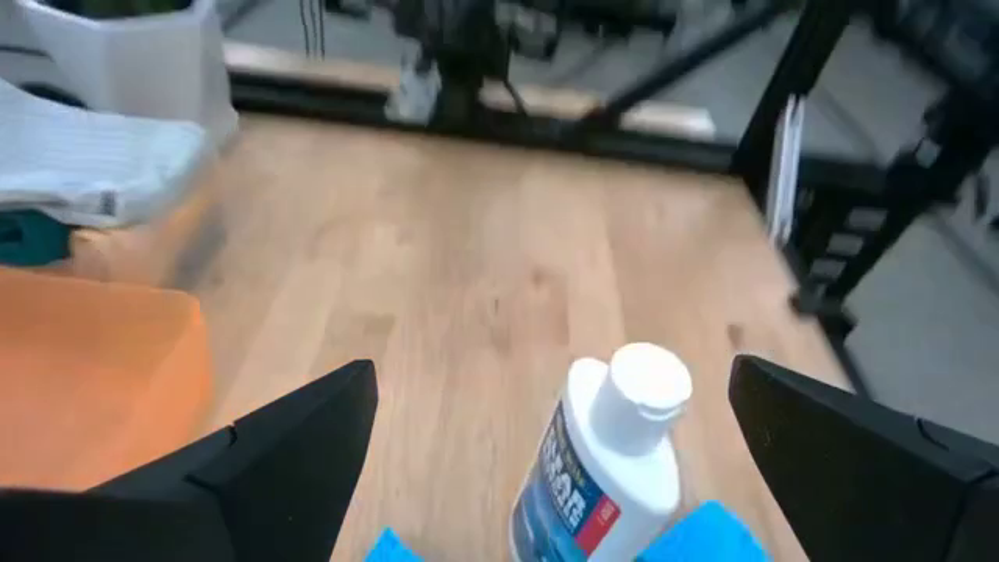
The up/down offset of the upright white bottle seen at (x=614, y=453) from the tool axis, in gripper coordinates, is 58 mm down.
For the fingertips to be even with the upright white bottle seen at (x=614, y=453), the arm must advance 47 mm.
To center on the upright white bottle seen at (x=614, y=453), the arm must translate right.
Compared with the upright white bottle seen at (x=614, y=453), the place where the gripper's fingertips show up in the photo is higher.
